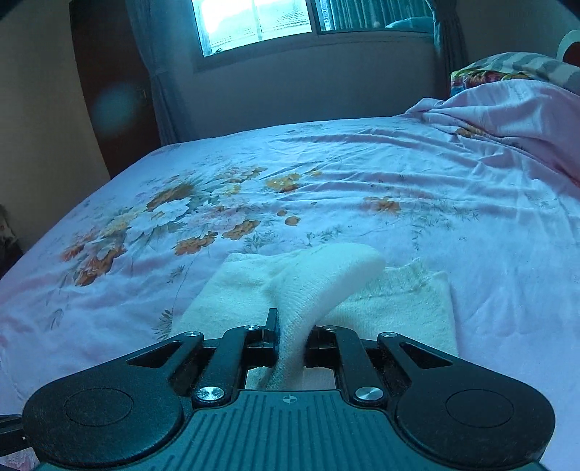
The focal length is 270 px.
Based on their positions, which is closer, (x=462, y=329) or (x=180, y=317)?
(x=462, y=329)

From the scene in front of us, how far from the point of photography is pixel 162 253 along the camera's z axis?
35.6 cm

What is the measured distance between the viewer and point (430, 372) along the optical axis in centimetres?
6.0

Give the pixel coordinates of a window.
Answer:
(261, 21)

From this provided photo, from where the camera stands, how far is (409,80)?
1281 millimetres

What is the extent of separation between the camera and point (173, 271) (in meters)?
0.318

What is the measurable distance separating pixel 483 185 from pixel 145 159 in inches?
46.70

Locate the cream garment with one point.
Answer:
[319, 283]

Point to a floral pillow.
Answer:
(508, 73)

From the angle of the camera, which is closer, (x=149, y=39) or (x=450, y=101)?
(x=450, y=101)

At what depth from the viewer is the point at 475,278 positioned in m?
0.216

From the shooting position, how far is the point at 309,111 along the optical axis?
1523 mm

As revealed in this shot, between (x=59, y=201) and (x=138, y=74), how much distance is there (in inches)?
50.22

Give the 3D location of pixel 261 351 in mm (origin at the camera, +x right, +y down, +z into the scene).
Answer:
(-10, 36, 91)

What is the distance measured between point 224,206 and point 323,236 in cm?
19.6

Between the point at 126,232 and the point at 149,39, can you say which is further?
the point at 149,39

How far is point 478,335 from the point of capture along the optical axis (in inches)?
6.78

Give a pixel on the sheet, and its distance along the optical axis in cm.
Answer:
(326, 180), 45.5 cm

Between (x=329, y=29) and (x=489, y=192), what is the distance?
1.642 m

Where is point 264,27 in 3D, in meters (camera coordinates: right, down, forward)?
(-0.165, -1.535, 1.394)

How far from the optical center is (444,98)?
1.231 metres
